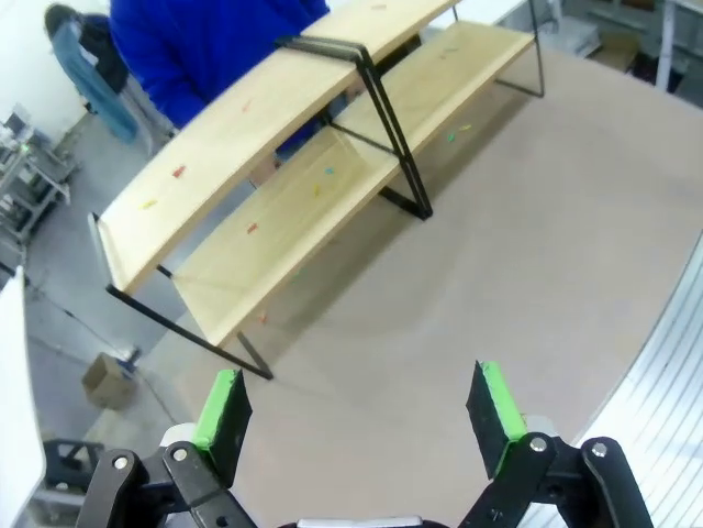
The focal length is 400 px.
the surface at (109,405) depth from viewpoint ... 73 inches
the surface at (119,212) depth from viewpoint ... 20 inches
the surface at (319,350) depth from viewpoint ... 26 inches
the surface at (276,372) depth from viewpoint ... 27 inches
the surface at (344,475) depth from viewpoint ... 22 inches
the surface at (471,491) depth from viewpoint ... 19 inches
